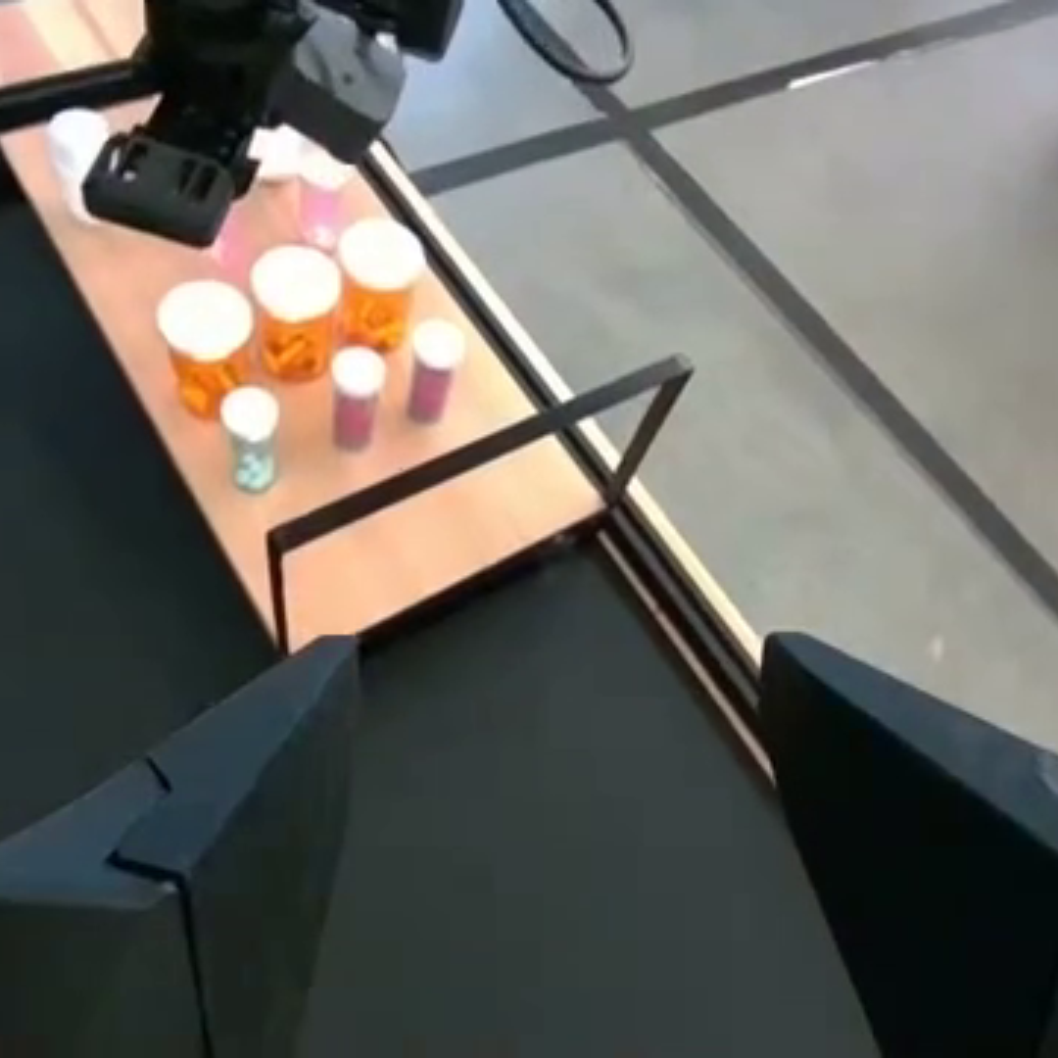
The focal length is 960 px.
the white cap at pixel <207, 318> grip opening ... 4.4 cm.
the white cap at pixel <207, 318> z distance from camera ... 47.5 cm.
